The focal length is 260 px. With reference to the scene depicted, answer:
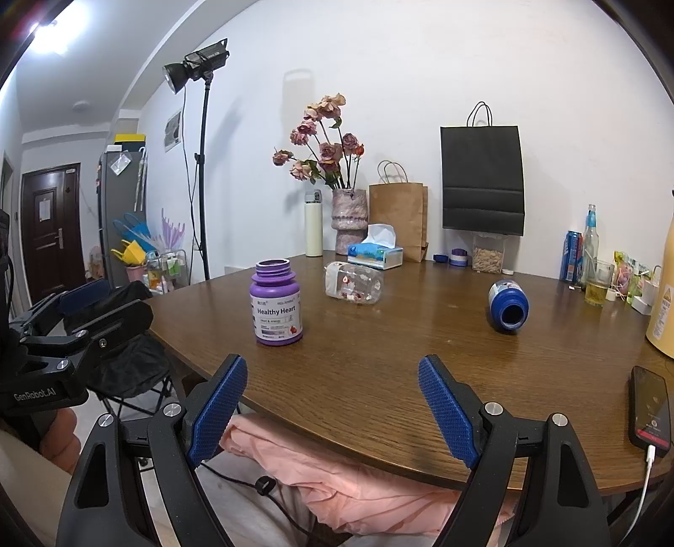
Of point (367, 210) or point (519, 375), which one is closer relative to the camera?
point (519, 375)

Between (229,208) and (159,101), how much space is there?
1934 millimetres

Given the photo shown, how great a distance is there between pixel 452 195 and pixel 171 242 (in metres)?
2.16

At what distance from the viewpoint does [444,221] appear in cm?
70.4

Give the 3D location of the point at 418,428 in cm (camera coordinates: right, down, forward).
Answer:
(6.8, 11.3, 17.5)

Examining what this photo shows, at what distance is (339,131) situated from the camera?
2.847 feet

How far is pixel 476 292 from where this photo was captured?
1.656ft

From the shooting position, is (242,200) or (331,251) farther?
(242,200)

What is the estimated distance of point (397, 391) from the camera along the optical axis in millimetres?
224

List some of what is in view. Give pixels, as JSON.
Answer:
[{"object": "phone", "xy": [649, 407]}, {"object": "clear bottle", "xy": [353, 282]}]

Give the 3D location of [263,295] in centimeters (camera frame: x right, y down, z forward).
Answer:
(-7.9, 1.1, 28.9)

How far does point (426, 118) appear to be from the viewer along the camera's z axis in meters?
0.73

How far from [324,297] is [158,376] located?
2.593 feet

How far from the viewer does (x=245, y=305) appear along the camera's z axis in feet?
1.47

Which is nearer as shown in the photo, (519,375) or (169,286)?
(519,375)

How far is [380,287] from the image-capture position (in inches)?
17.71

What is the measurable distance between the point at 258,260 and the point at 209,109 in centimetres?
114.0

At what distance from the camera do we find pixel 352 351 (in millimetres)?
299
